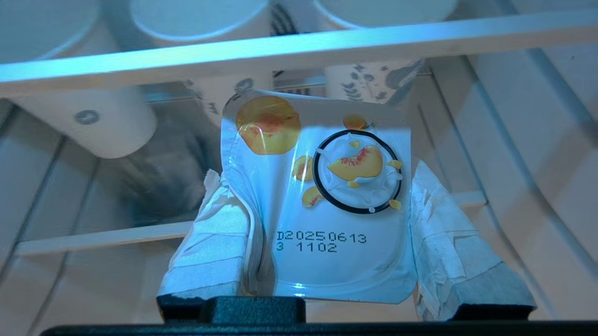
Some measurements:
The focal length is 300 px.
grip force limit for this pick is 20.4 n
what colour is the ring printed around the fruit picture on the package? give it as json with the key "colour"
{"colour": "black"}

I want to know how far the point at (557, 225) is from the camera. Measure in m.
The camera is 0.125 m from the point at (557, 225).

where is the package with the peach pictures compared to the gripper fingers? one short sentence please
the package is between the two gripper fingers.

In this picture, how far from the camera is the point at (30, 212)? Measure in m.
Roughly 0.205 m from the viewpoint.

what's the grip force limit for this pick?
20.4 n

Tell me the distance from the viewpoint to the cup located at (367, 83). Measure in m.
Depth: 0.185 m.

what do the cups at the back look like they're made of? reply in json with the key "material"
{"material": "paper"}

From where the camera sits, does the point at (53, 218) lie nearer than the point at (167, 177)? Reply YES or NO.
YES

